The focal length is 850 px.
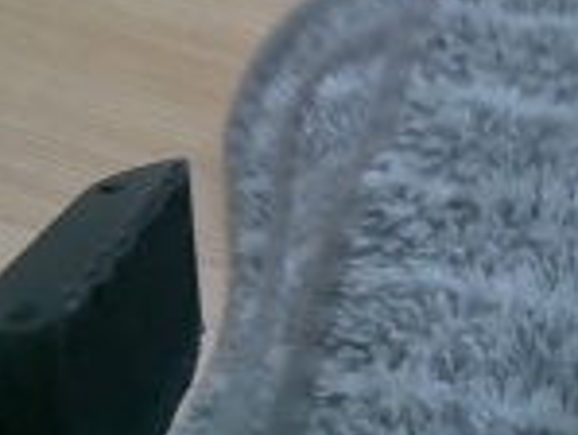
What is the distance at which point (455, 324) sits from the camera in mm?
107

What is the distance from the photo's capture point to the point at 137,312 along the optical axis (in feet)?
0.27

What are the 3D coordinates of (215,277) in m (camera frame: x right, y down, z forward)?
(-0.013, 0.011, 0.168)

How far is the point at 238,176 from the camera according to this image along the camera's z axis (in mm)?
175

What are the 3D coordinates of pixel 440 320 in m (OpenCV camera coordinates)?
(0.020, 0.013, 0.107)

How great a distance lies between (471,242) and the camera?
0.12 m

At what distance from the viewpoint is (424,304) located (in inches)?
4.32

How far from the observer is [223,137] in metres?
0.19

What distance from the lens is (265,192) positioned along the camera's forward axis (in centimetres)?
16.5

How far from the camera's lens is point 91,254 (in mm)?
79

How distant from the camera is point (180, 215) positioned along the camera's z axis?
0.311ft

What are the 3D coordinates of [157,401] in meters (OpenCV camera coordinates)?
(-0.013, 0.018, 0.088)
